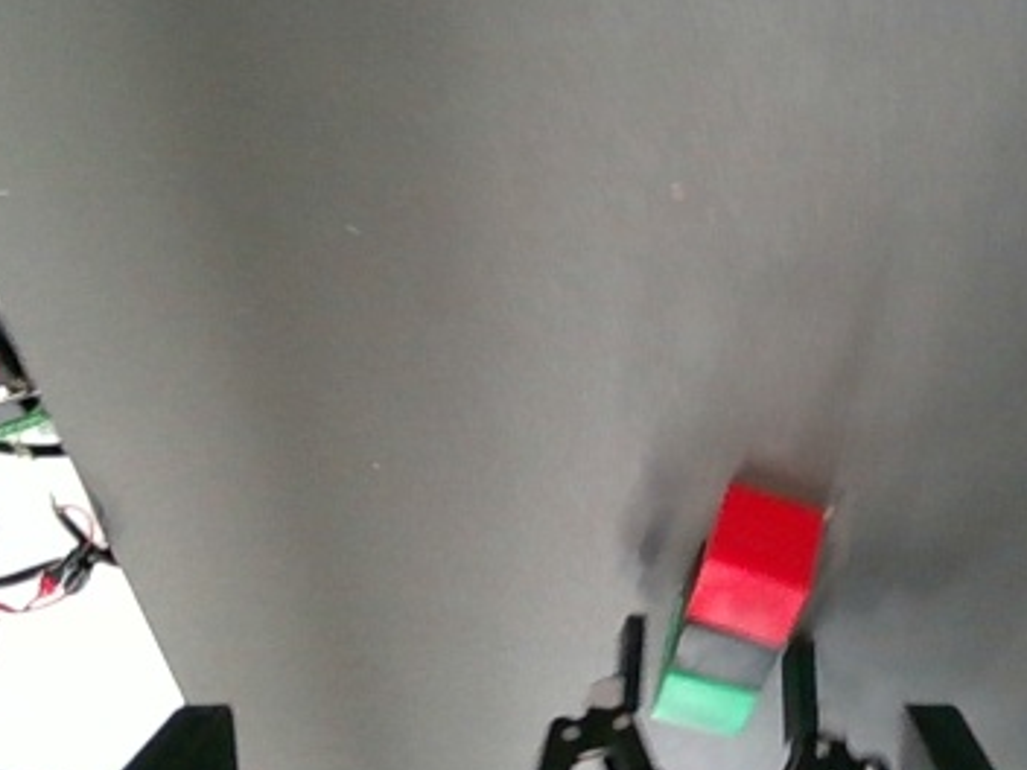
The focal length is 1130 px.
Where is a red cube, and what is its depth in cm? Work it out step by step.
Location: (751, 584)
Edges: (737, 633), (780, 497)
Size in the image = sqrt((780 - 737)^2 + (633 - 497)^2) = 143 px
Real size: about 4.8 cm
Depth = focal length * real size / size in the image = 1130 * 4.8 / 143 = 37.9 cm
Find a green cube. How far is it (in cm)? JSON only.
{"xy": [692, 701], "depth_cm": 41.4}
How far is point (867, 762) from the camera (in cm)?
38.3
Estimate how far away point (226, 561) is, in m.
0.507
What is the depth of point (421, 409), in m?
0.405
